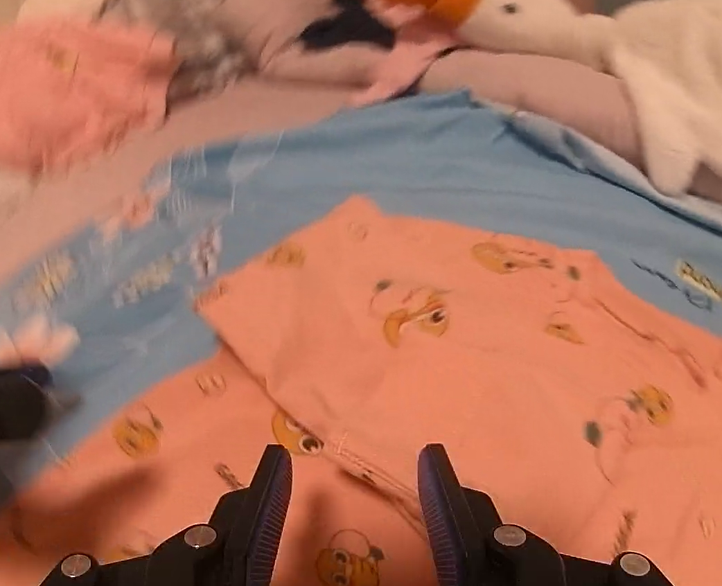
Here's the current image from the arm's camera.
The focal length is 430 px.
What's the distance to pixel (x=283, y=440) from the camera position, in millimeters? about 163 mm
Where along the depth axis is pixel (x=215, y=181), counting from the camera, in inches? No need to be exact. about 15 in
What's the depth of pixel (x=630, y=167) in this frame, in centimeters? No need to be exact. about 30 cm
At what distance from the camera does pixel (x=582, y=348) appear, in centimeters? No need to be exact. about 19 cm
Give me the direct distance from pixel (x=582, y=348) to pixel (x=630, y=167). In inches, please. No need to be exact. about 9 in
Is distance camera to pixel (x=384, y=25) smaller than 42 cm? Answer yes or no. no
